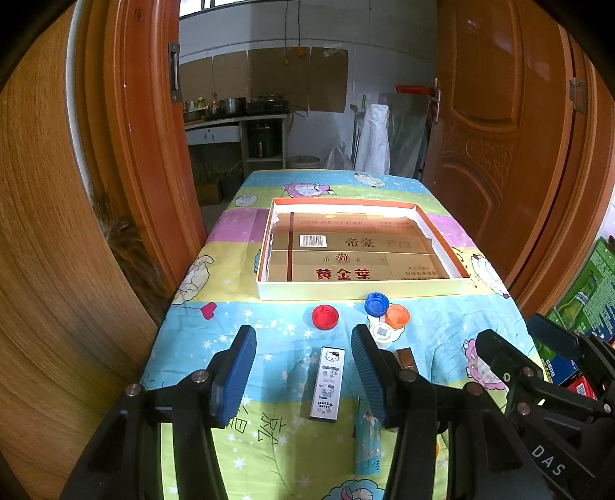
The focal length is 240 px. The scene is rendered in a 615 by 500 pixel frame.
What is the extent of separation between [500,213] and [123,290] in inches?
36.18

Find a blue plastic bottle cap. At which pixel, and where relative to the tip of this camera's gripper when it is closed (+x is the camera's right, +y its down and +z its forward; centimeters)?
(377, 303), offset (9.0, 0.8, 15.0)

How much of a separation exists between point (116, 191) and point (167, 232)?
0.326 ft

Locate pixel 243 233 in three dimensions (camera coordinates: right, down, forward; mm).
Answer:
(-109, -63, 406)

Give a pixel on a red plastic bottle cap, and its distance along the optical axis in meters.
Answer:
[325,316], 0.269 meters

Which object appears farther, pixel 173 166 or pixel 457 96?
pixel 457 96

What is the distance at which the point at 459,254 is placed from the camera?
0.38m

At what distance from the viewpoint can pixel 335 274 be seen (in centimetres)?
32.8

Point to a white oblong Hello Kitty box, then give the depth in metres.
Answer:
(328, 384), 0.205 metres

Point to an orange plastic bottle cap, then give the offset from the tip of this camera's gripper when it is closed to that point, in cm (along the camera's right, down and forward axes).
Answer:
(397,315), offset (11.2, 2.2, 13.5)

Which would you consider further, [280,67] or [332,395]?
[280,67]

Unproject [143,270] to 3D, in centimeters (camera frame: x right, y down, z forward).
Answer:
(-20.0, 0.2, 24.4)

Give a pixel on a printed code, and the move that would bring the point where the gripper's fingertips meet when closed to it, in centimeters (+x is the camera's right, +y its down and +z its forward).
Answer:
(383,332), offset (8.7, 3.6, 11.6)

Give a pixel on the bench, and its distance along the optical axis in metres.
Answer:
(442, 338), 0.246 metres

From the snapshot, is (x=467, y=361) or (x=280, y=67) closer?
(x=467, y=361)

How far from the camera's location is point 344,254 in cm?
35.5

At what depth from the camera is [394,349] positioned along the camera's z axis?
240mm

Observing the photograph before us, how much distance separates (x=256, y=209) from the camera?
0.48 meters

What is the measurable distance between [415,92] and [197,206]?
1.67 meters

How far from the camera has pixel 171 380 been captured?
0.659ft

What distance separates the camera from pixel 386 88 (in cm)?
164.1

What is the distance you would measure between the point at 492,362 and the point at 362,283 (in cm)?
18.6

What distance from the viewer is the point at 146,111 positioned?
7.30 inches
